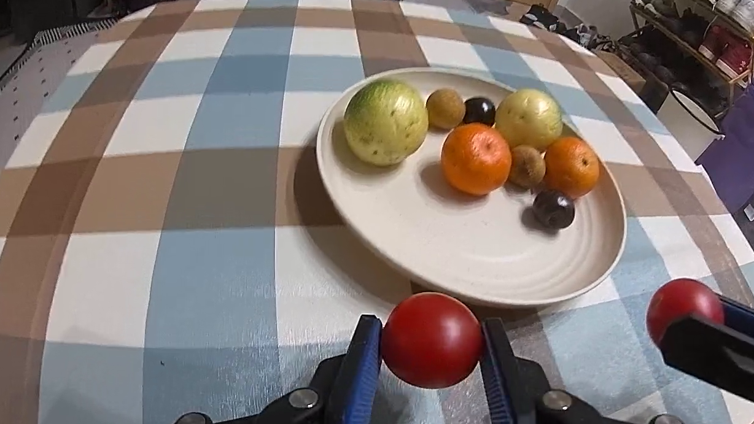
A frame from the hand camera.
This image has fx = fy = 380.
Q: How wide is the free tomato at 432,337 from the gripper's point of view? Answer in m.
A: Something like 0.032 m.
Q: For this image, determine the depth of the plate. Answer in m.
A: The camera is 0.208 m from the plate.
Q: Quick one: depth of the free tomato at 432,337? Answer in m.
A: I'd estimate 0.110 m.
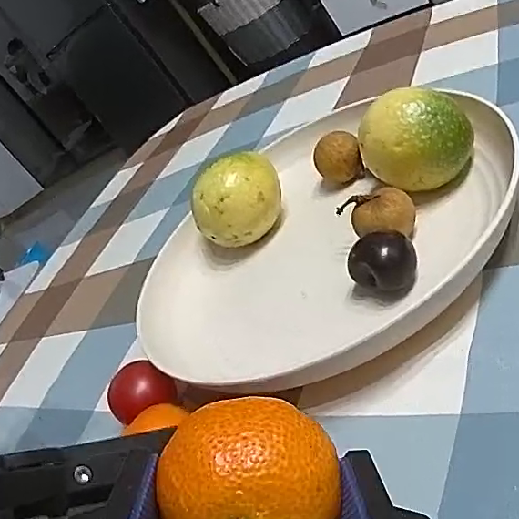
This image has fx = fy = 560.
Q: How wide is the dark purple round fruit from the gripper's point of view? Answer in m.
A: Something like 0.027 m.
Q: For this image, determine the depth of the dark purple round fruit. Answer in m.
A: The camera is 0.204 m from the dark purple round fruit.
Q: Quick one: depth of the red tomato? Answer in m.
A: I'd estimate 0.237 m.
